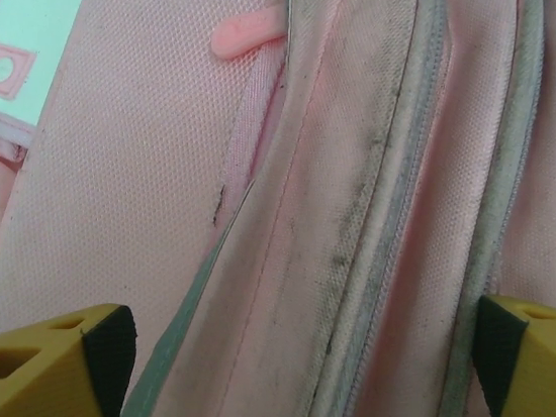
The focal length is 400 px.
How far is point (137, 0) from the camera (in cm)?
12.5
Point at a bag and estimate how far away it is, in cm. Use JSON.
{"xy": [290, 195], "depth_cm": 10.7}
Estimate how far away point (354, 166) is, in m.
0.10
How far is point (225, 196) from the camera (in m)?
0.12
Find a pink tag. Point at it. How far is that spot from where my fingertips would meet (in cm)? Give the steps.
Where the fingertips would meet: pixel (297, 315), depth ≈ 9.4 cm
Pink tag: pixel (245, 32), depth ≈ 11.8 cm
Ahead = object depth - fingertip depth = 11.8 - 9.4 = 2.4 cm
Right of the fingertips ≈ -1.5 cm
Down from the fingertips ≈ -7.6 cm
Distance = √(ahead² + right² + down²) = √(2.4² + (-1.5)² + (-7.6)²) = 8.1 cm
